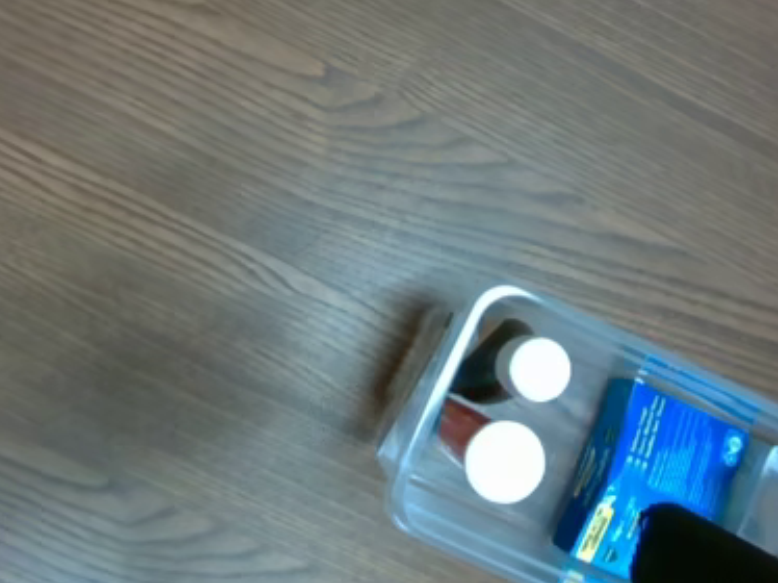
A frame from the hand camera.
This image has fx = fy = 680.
[request] Estimate depth: the white cap at (504,452). In mm, please. A rough figure will do. Format: JSON
[reply] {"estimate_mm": 282}
[request] Determine the physical width of the white cap at (504,452). In mm, please. A rough figure will do. Format: JSON
[reply] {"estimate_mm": 34}
[request] What's the distance from my viewpoint to the blue box, in mm? A rough figure will do. Format: JSON
[reply] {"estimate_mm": 399}
[request] How far off is the container at (531,565) from whoever took this picture, in mm? A rough figure will do. Format: JSON
[reply] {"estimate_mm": 417}
